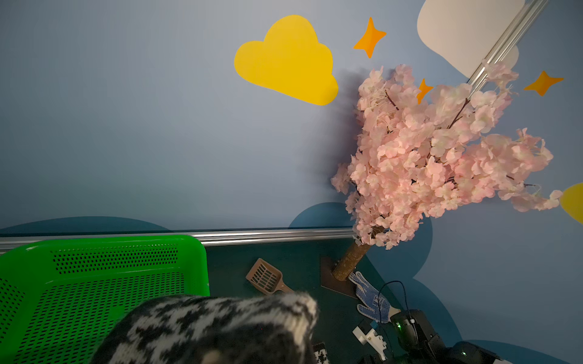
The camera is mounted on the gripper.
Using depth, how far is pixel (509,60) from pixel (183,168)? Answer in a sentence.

The estimated distance from pixel (183,168) to pixel (509,60) is 0.859 metres.

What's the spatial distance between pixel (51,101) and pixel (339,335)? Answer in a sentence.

The distance from pixel (51,101) to pixel (339,335) is 0.789 metres.

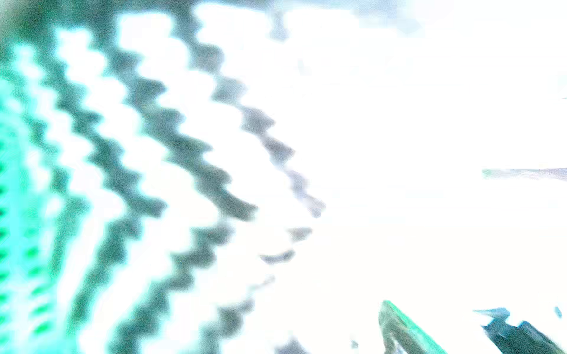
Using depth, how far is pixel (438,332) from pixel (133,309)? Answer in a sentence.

The estimated distance from pixel (133,309) to pixel (438,332) is 0.094 metres.

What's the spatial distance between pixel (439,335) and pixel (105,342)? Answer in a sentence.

The distance from pixel (439,335) to pixel (105,342) is 0.099 metres.

